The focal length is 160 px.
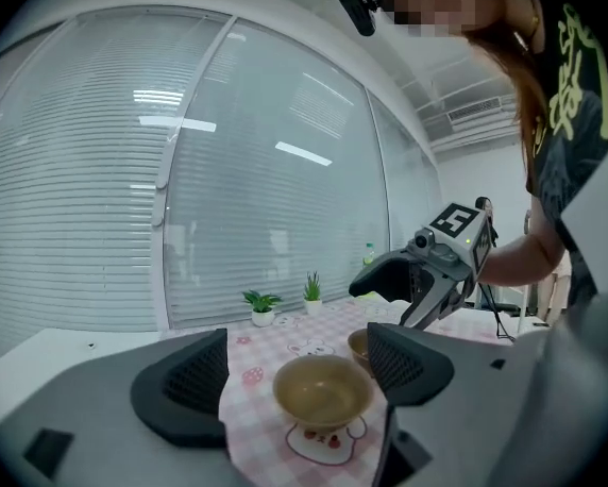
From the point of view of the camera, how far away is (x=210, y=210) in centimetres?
41.0

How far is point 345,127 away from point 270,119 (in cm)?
49.2

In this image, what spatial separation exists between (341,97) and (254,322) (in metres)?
1.287

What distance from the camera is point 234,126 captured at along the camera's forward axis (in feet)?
1.465

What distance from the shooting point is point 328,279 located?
2.173 feet

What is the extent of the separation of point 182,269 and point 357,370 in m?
0.448

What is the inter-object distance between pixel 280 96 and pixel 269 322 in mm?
879

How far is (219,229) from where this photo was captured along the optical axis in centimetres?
42.4

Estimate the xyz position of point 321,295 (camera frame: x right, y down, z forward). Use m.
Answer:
(0.073, 0.211, 0.636)

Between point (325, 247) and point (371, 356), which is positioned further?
point (325, 247)

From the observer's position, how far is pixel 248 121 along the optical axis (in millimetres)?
474

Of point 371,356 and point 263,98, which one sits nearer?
point 371,356

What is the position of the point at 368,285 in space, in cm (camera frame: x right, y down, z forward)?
(9.5, 6.2, 22.4)

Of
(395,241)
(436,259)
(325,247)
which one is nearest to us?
(436,259)

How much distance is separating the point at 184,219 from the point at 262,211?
23.4cm

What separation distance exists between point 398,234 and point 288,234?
85.4 centimetres

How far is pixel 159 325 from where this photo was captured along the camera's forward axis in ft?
0.973

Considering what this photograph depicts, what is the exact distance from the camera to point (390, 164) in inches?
41.93

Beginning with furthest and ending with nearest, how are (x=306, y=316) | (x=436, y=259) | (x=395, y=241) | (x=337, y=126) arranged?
(x=395, y=241) > (x=337, y=126) > (x=306, y=316) > (x=436, y=259)

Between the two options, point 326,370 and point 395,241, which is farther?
point 395,241

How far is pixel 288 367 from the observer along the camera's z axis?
0.192m

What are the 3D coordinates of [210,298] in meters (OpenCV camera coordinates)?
(-0.262, 0.156, 0.399)

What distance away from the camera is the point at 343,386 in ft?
0.536
